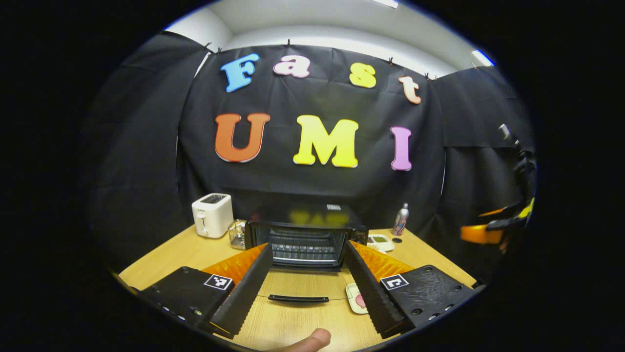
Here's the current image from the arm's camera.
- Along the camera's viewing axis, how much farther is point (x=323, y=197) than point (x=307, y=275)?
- approx. 0.398 meters
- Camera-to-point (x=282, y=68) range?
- approx. 0.680 meters
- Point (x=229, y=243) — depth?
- approx. 0.484 meters
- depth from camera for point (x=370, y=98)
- approx. 0.783 meters
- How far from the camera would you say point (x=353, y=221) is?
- approx. 0.408 meters
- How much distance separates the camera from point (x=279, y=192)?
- approx. 0.757 meters
